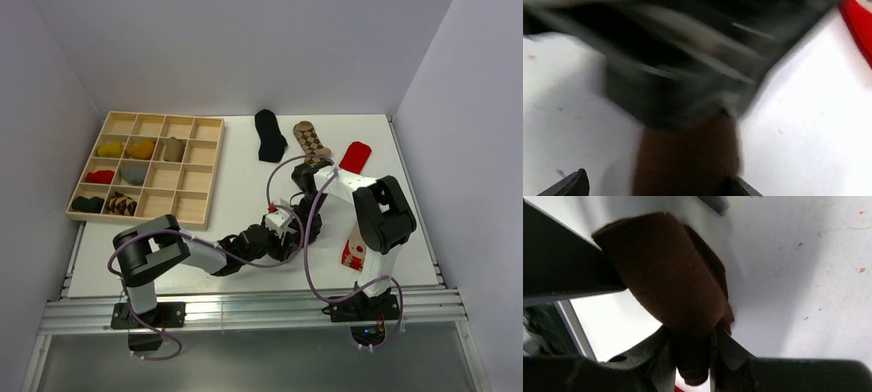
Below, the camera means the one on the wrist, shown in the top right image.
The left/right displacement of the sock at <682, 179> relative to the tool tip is 0.4 inches right.
